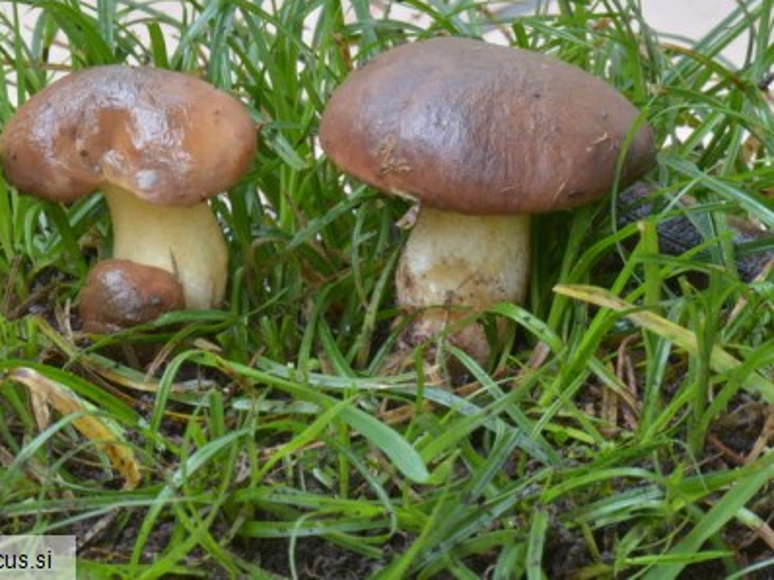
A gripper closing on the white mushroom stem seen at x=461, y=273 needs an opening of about 3.1cm.
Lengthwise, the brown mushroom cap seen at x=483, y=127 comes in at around 7.5cm.
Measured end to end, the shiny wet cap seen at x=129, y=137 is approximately 6.0cm.
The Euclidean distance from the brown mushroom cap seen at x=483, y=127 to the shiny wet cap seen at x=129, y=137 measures 8.2cm.
